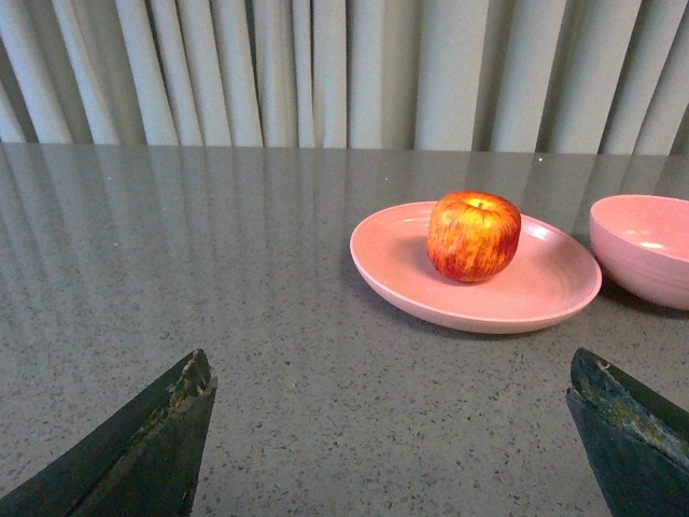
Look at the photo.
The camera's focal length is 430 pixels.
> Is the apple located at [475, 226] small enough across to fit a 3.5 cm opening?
no
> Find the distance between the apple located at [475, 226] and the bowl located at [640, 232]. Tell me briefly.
Straight line: 19.4 cm.
